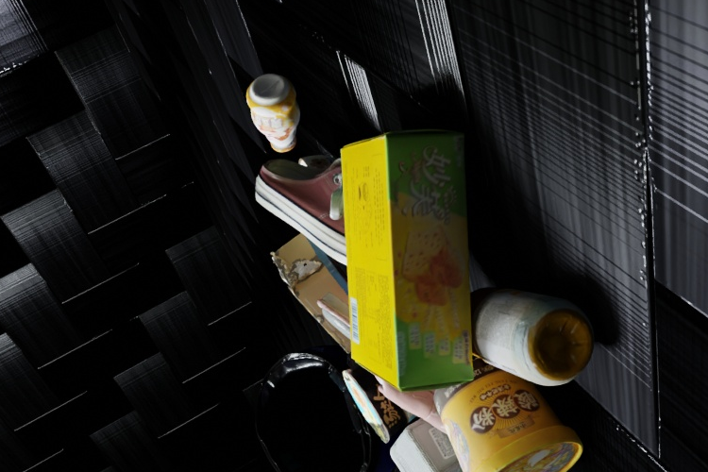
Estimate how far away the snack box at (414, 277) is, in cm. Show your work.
Endpoints: (401, 133), (414, 391)
Physical size: about 22.8 cm
Size in the image = sqrt((414 - 401)^2 + (391 - 133)^2) = 258 px
Focal length: about 870 px
Distance = focal length * physical size / size in the image = 870 * 22.8 / 258 = 76.9 cm
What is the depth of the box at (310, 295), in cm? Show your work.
Endpoints: (276, 250), (350, 351)
Physical size: about 15.9 cm
Size in the image = sqrt((350 - 276)^2 + (351 - 250)^2) = 125 px
Distance = focal length * physical size / size in the image = 870 * 15.9 / 125 = 110.7 cm
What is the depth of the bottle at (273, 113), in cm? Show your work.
Endpoints: (264, 74), (286, 152)
Physical size: about 10.6 cm
Size in the image = sqrt((286 - 264)^2 + (152 - 74)^2) = 81 px
Distance = focal length * physical size / size in the image = 870 * 10.6 / 81 = 113.9 cm
